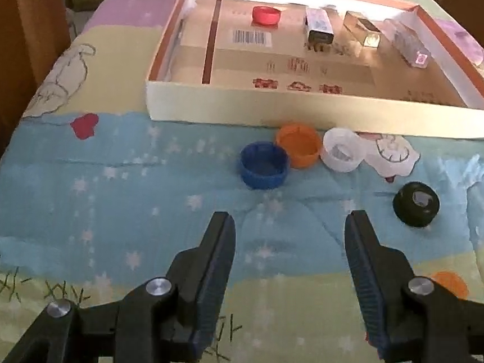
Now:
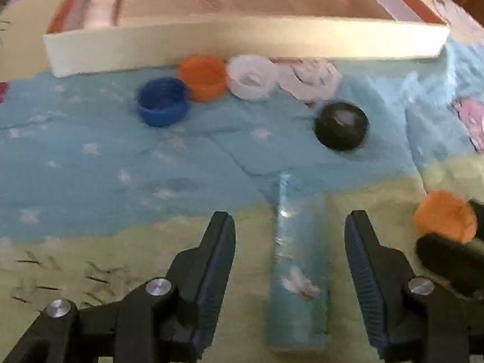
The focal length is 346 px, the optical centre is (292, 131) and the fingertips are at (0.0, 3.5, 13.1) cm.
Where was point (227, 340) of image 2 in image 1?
out of view
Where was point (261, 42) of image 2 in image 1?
[349, 116]
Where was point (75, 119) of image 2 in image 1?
[175, 168]
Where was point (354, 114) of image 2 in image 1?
[428, 195]
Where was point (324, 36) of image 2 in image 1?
[403, 116]
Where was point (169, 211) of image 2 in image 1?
[269, 270]
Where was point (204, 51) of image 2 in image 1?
[298, 118]
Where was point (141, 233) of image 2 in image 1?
[244, 288]
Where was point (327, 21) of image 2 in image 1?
[408, 103]
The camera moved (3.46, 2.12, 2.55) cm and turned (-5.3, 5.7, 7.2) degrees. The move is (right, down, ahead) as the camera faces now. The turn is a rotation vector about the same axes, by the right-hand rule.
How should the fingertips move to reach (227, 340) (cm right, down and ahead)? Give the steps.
In image 1: out of view, so can't triangulate
Depth by eye ≈ 11.2 cm
Right of the camera ≈ -2.5 cm
Down from the camera ≈ 7.9 cm
From the fingertips = (right, down, depth) - fingertips = (-2.5, 7.9, 11.2) - (0.0, 3.5, 13.1) = (-2.5, 4.4, -1.9) cm
Between the fingers? no
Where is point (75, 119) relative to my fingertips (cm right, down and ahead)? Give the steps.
In image 1: (175, 168)
Lens distortion: too large to triangulate
Depth by eye ≈ 16.8 cm
Right of the camera ≈ -12.3 cm
Down from the camera ≈ -0.7 cm
From the fingertips = (right, down, depth) - fingertips = (-12.3, -0.7, 16.8) - (0.0, 3.5, 13.1) = (-12.3, -4.2, 3.7) cm
Between the fingers? no
